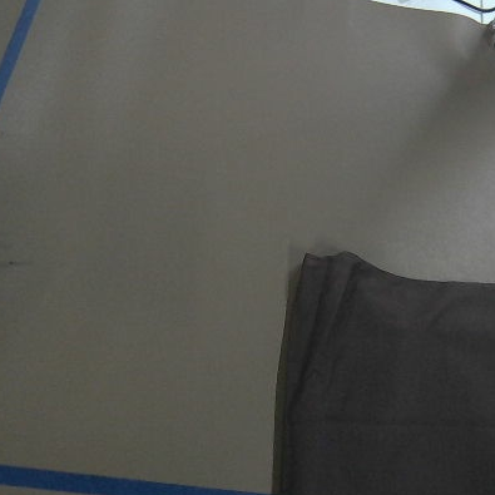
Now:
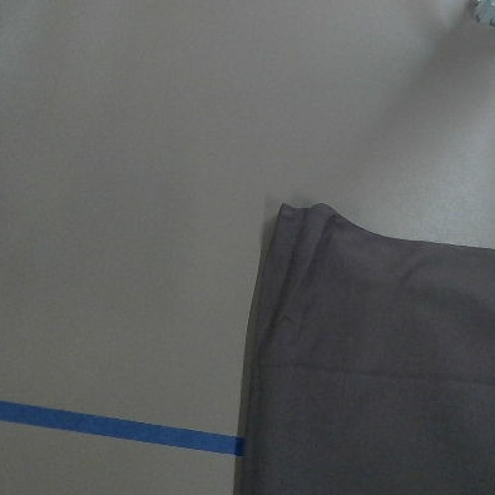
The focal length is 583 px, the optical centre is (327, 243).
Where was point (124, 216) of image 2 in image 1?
[150, 274]
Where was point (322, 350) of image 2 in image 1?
[353, 401]
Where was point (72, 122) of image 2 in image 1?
[95, 182]
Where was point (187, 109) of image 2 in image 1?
[207, 162]
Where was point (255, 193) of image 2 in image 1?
[278, 243]
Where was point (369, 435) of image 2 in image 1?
[404, 488]
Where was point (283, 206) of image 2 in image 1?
[307, 255]
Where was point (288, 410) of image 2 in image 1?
[322, 466]
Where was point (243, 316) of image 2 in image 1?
[272, 370]
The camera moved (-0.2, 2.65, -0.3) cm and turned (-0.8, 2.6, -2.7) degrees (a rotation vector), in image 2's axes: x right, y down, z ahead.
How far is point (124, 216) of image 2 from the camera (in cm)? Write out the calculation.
Same point in image 1: (150, 274)
Lens distortion: small
Corrected for the turn = (150, 274) rotated by (0.8, -2.6, 2.7) degrees = (120, 257)
Parallax in y = 257 - 216 = 41 px
Pixels from centre = 257 - 243 = 14 px
Depth = (focal length * move down - pixels from centre * move ahead) / parallax = (583 * 2.65 - 14 * (-0.3)) / 41 = (1544.95 - (-4.2)) / 41 = 1549.15 / 41 = 37.8 cm
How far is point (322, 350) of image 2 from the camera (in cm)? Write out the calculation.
Same point in image 1: (353, 401)
Lens distortion: small
Corrected for the turn = (353, 401) rotated by (0.8, -2.6, 2.7) degrees = (319, 393)
Parallax in y = 393 - 350 = 43 px
Pixels from centre = 393 - 243 = 150 px
Depth = (focal length * move down - pixels from centre * move ahead) / parallax = (583 * 2.65 - 150 * (-0.3)) / 43 = (1544.95 - (-45)) / 43 = 1589.95 / 43 = 37.0 cm
